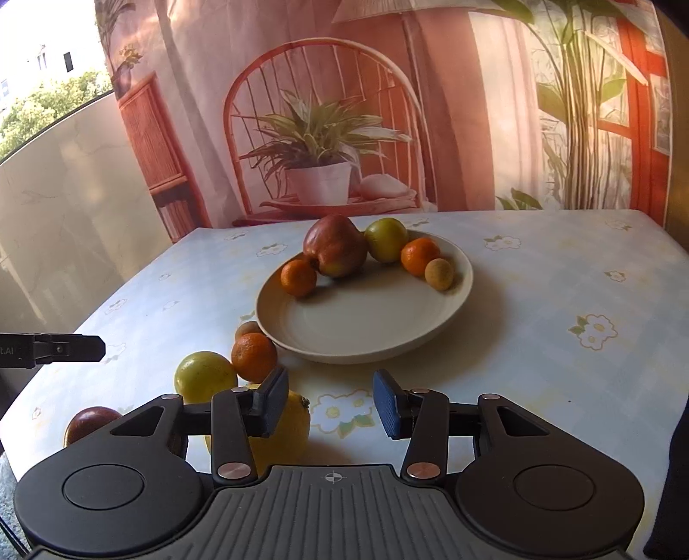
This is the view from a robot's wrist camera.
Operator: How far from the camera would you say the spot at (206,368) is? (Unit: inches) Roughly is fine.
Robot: 8
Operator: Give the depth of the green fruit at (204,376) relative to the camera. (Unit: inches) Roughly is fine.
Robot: 8
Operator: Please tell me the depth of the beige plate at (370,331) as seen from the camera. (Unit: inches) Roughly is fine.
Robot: 10
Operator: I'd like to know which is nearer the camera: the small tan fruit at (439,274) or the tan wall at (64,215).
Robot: small tan fruit
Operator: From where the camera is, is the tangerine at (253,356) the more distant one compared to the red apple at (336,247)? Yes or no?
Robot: no
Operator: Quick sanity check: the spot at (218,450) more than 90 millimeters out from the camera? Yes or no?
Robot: no
